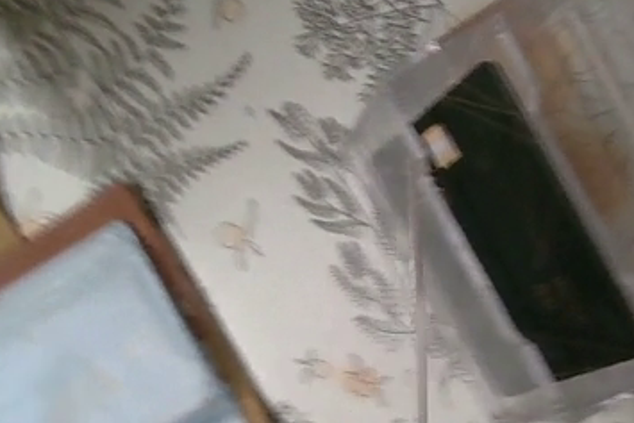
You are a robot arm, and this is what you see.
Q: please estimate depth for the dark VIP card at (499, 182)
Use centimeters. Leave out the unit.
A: 18.8
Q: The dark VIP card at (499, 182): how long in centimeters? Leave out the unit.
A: 8.6
